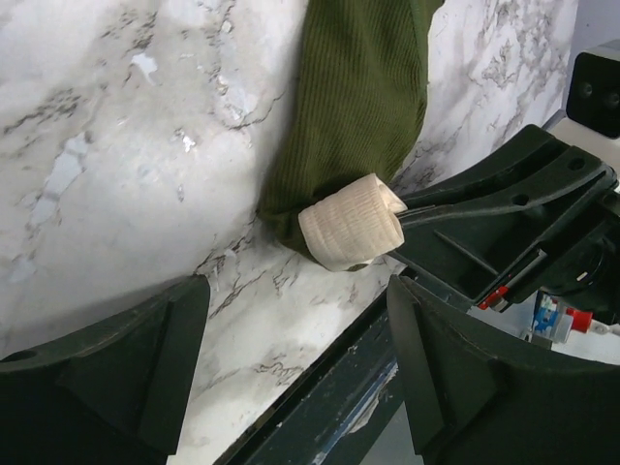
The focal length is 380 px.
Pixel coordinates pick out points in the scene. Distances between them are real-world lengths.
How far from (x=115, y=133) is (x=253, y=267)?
82mm

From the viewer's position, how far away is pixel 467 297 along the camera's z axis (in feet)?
0.738

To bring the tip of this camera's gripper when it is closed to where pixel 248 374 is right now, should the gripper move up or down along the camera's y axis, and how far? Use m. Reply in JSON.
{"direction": "down", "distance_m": 0.050}

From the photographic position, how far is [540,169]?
0.216 metres

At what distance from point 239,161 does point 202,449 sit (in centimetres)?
13.5

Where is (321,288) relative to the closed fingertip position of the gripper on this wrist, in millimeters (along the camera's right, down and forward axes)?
(11, 10, 69)

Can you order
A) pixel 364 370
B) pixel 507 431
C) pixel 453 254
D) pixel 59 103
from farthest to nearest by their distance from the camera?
pixel 364 370, pixel 453 254, pixel 59 103, pixel 507 431

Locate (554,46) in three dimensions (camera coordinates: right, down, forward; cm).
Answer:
(30.1, -23.7, 46.9)

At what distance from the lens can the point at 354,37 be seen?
16.5cm

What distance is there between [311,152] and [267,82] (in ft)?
0.110

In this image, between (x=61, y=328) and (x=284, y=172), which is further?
(x=284, y=172)

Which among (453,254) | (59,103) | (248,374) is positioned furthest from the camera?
(453,254)

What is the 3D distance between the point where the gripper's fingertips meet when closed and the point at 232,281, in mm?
34

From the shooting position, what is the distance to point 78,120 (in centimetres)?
10.8

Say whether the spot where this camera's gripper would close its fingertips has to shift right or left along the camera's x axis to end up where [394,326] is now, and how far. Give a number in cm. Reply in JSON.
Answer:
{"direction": "right", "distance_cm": 3.7}

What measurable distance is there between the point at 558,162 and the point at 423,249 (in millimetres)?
83

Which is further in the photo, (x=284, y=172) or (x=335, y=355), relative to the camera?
(x=335, y=355)

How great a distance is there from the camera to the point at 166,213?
13.6 centimetres

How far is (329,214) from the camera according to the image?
0.557 feet

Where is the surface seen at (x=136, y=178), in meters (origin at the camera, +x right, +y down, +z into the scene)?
(-0.059, -0.019, 0.125)

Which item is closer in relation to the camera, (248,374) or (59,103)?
(59,103)

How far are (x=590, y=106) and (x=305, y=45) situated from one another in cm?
17.6

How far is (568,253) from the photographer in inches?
8.06

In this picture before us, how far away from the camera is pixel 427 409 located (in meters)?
0.101

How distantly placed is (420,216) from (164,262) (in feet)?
0.420

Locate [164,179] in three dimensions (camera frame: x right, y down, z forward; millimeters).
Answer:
(-52, -20, 132)

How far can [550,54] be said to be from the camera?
18.33 inches
